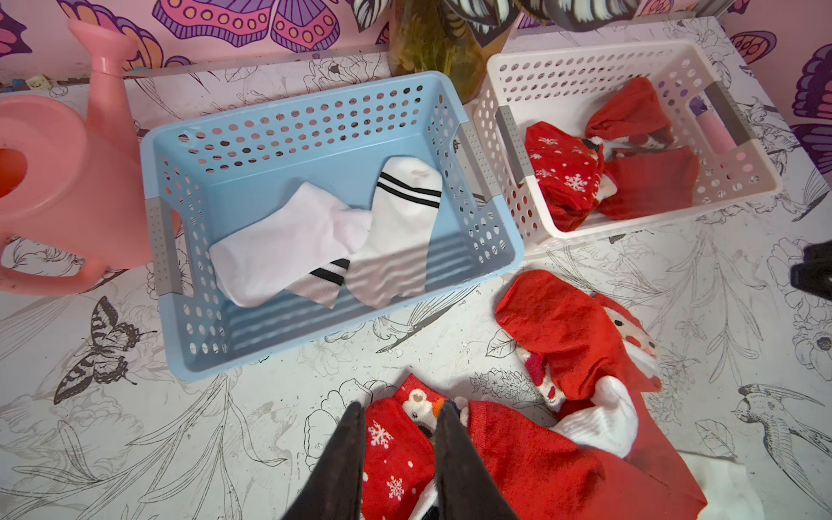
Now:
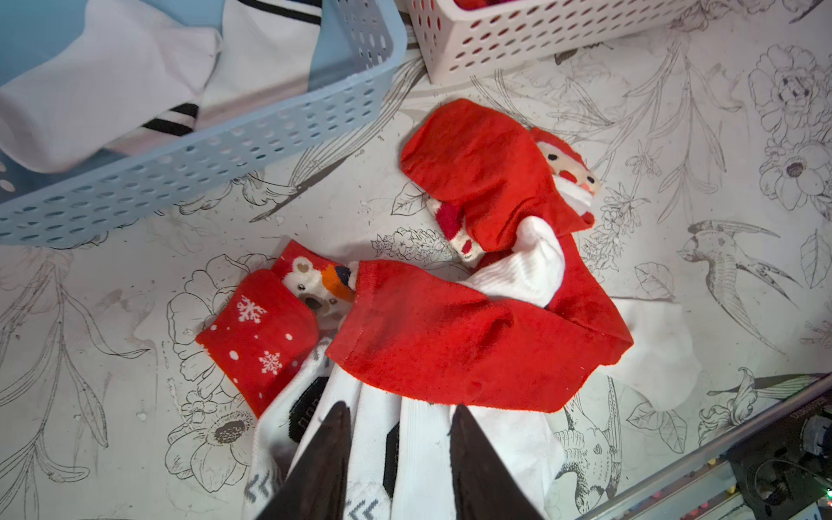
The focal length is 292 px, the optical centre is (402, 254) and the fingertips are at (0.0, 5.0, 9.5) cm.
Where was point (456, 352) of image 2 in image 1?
[560, 500]
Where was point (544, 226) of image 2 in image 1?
[620, 386]
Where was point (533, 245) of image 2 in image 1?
[614, 403]
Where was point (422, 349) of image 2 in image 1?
[534, 494]
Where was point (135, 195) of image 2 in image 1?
[299, 327]
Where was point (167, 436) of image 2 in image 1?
out of view
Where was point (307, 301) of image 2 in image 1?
[420, 429]
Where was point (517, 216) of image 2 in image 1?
[595, 373]
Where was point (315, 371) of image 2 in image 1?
[434, 501]
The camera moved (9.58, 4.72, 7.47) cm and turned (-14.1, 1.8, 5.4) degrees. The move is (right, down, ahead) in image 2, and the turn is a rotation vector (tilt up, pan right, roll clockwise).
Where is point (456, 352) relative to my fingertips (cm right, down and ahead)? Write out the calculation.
Match in image 1: (560, 500)
Lens distortion: small
Corrected for the turn = (560, 500) rotated by (14.1, -1.8, -5.4) degrees = (543, 382)
Disparity in x = 543 - 456 = 87 px
Pixels from centre = 543 - 402 = 141 px
Depth = (focal length · move right - pixels from centre · move ahead) / disparity = (292 · 9.58 - 141 · 7.47) / 87 = (2797.36 - 1053.27) / 87 = 1744.09 / 87 = 20.0 cm
Right of the camera ≈ 3.8 cm
Down from the camera ≈ 6.3 cm
Offset = (right, down, depth) - fingertips = (3.8, 6.3, 20.0) - (0.0, 5.0, 9.5) = (3.8, 1.3, 10.5) cm
Would the fingertips close on that exact spot? no
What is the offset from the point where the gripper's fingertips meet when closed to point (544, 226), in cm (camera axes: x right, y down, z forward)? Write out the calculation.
Match in image 1: (620, 386)
Lens distortion: small, but non-square pixels can throw off triangulation
Depth by eye ≈ 23.2 cm
Right of the camera ≈ 11.4 cm
Down from the camera ≈ -2.1 cm
Offset = (right, down, depth) - fingertips = (11.4, -2.1, 23.2) - (0.0, 5.0, 9.5) = (11.4, -7.1, 13.7) cm
Would the fingertips close on that exact spot? no
